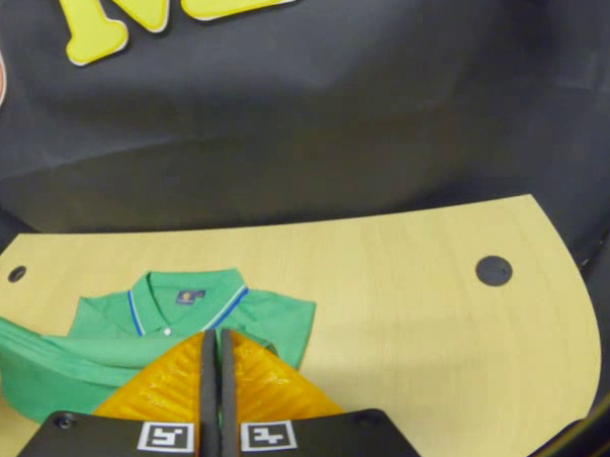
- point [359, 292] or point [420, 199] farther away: point [420, 199]
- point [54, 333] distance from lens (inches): 14.2
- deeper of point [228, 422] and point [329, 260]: point [329, 260]
